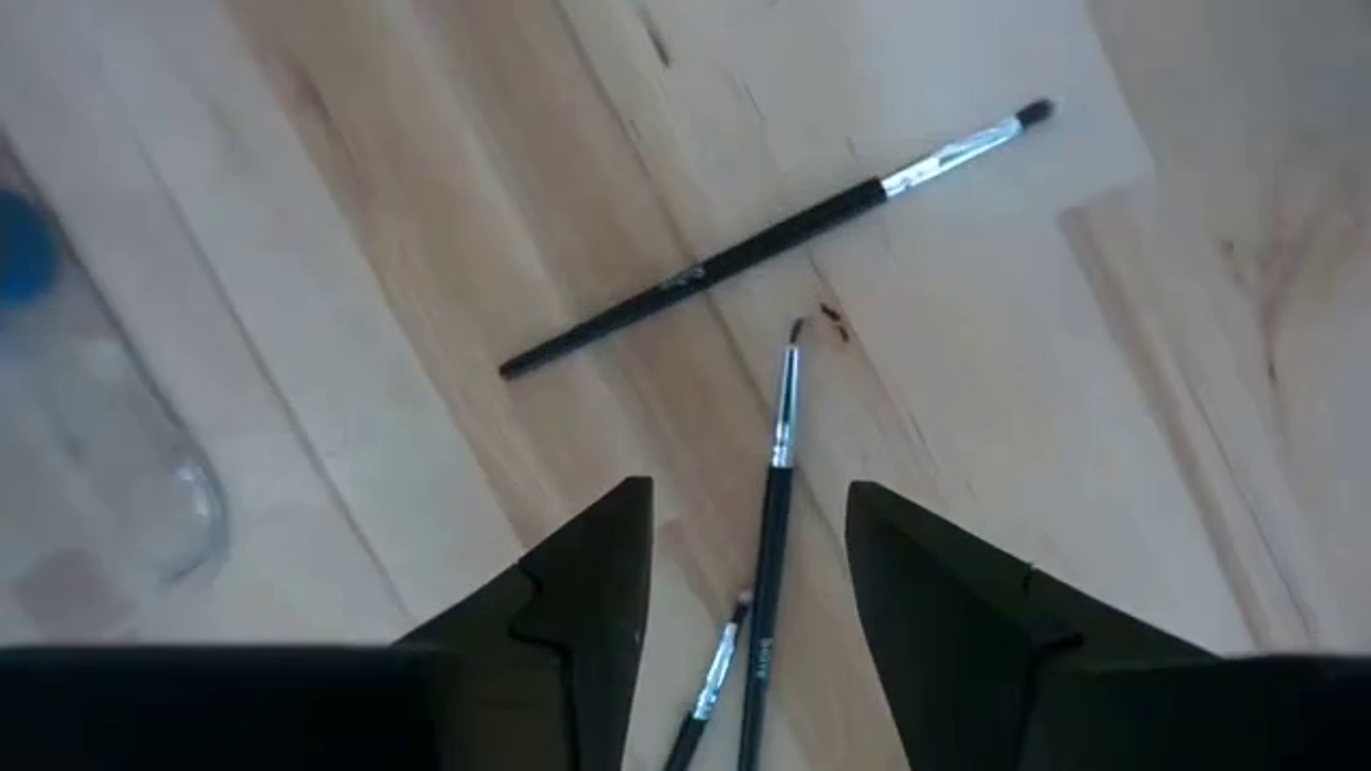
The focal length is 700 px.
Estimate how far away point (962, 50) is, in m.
0.148
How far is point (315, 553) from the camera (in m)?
0.205
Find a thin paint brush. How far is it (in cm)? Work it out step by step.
Location: (860, 200)
Opposite edges: (502, 375), (1051, 104)
Span in pixels = √((1051 − 502)² + (375 − 104)²) = 612 px
Actual span ≈ 14.1 cm
Distance from the camera = focal length × actual span / span in pixels = 700 × 14.1 / 612 = 16.1 cm
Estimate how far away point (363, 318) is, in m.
0.187
